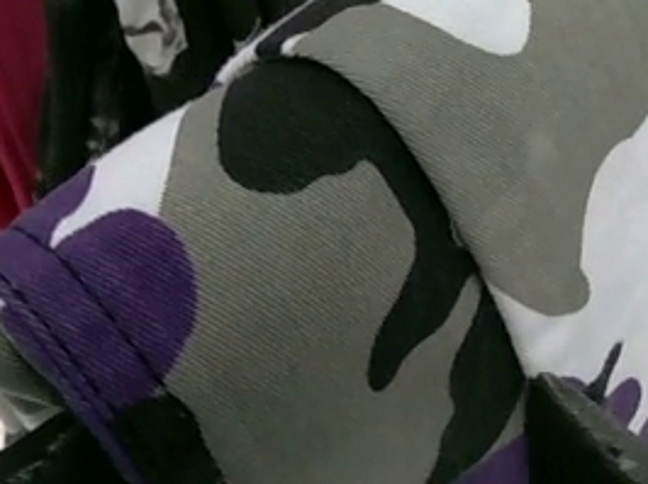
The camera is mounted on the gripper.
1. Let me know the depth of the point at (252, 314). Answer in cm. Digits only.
11.5
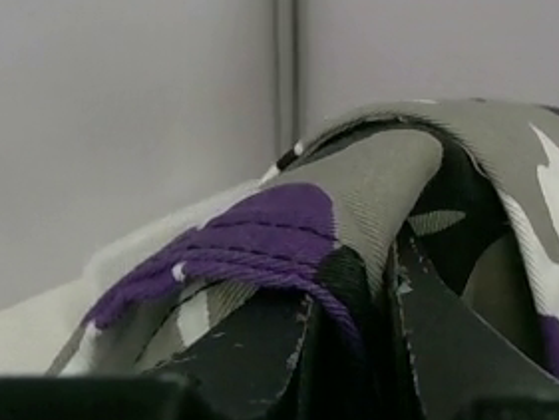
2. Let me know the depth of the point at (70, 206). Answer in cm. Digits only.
80.7
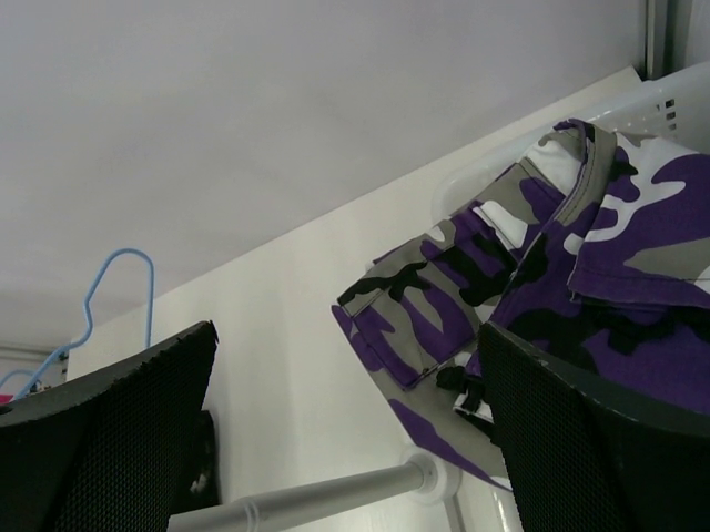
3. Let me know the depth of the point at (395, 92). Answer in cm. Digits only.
44.8
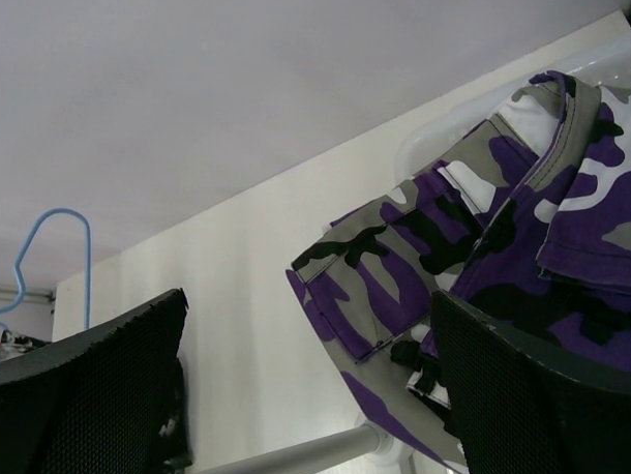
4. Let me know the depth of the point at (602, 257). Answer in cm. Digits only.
22.4
